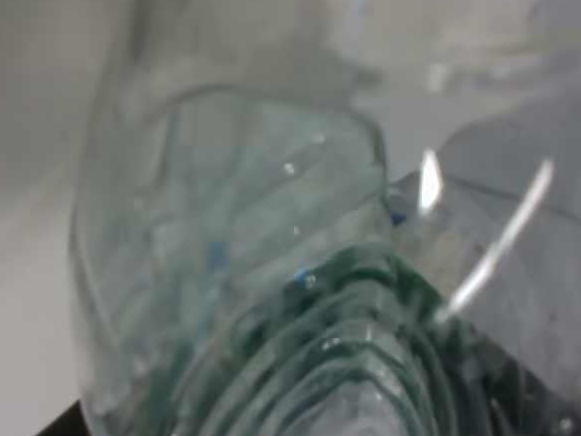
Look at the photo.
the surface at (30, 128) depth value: 20 cm
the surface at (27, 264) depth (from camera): 22 cm
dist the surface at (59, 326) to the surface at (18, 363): 2 cm
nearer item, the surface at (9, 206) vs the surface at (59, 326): the surface at (9, 206)
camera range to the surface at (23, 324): 22 cm
